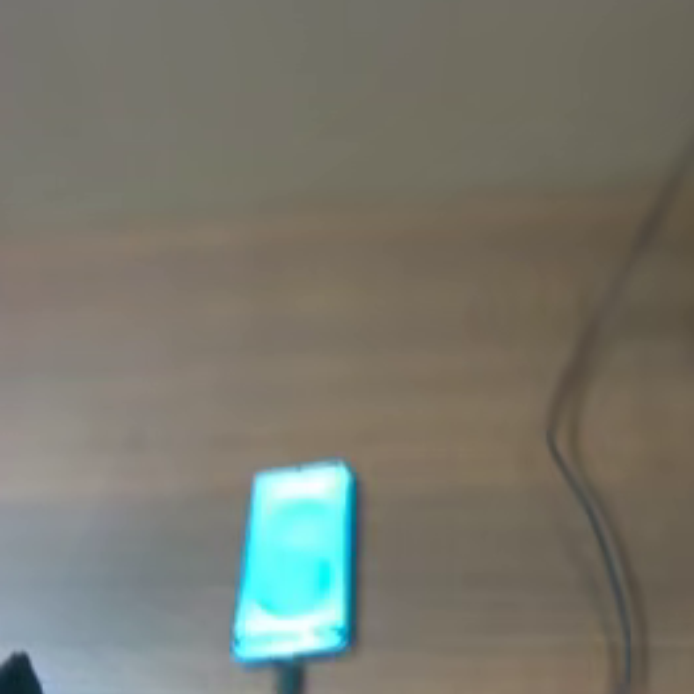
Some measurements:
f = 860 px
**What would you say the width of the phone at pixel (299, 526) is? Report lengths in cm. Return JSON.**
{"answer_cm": 7.1}

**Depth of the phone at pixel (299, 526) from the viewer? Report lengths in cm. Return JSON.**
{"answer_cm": 56.0}

